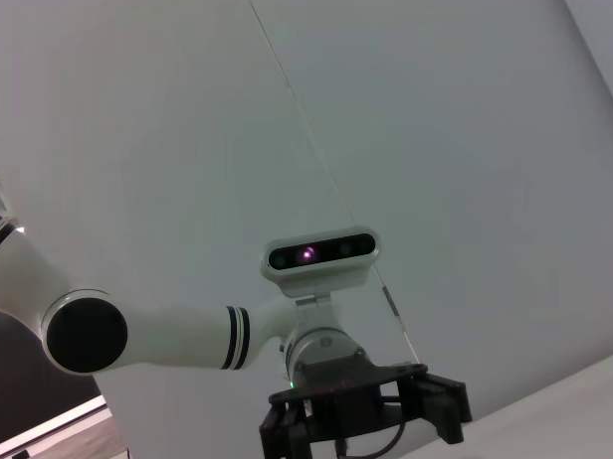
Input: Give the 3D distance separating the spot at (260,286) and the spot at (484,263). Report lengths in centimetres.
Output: roughly 31.9 cm
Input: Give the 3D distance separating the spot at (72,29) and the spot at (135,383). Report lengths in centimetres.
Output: roughly 49.7 cm
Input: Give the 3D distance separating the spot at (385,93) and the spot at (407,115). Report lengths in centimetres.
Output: roughly 4.4 cm
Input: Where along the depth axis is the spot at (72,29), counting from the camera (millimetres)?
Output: roughly 848 mm
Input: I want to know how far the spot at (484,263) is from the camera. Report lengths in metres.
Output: roughly 0.857 m
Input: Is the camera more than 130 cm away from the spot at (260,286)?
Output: nope
